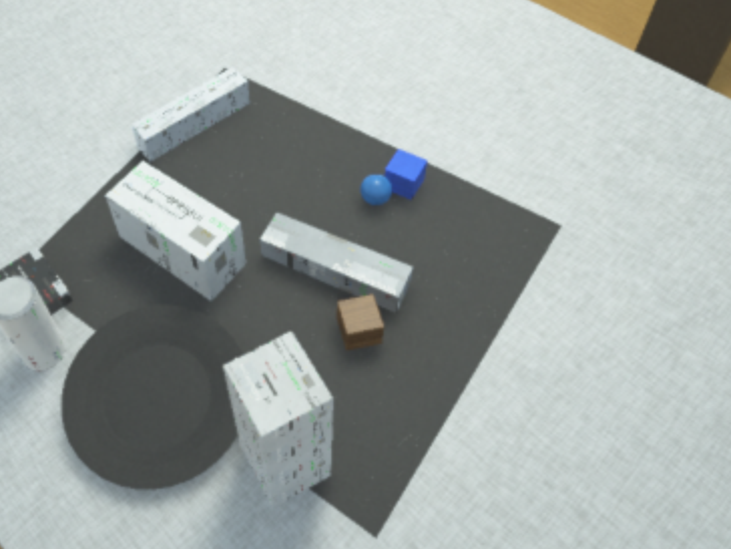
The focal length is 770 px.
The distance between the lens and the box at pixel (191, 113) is one hundred five centimetres.
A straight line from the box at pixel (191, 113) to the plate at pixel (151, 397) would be forty centimetres long.
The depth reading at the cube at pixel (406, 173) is one hundred two centimetres.
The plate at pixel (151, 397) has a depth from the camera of eighty-eight centimetres.
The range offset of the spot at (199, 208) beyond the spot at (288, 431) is twenty-two centimetres.
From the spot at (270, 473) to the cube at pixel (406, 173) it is forty-four centimetres.
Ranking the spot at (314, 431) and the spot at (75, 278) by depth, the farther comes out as the spot at (75, 278).
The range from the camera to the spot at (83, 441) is eighty-four centimetres.
